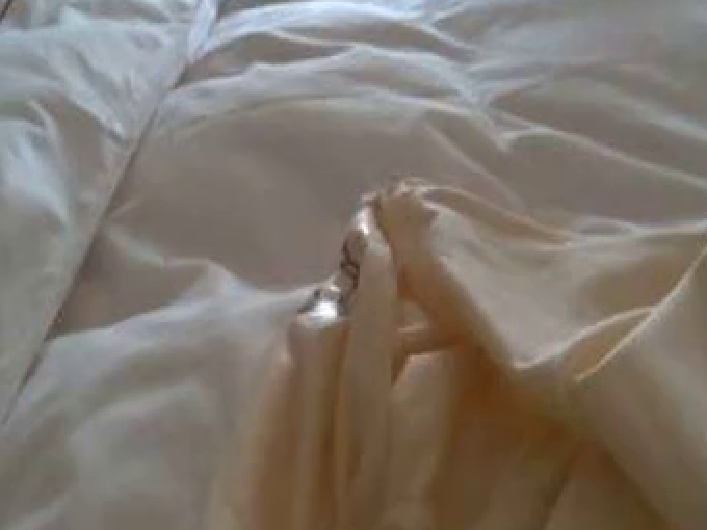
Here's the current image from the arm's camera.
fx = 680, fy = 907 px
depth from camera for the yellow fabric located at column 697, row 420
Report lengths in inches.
The camera is 6.8 in from the yellow fabric located at column 697, row 420.
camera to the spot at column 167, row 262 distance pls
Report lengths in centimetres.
Maybe 39.4 cm.
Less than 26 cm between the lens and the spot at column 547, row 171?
No
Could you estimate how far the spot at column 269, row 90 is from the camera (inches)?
21.2 in, roughly.
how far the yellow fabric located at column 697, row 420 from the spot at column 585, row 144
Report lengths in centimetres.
About 29.3 cm.
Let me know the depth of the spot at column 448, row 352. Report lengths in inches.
About 9.8 in from the camera.
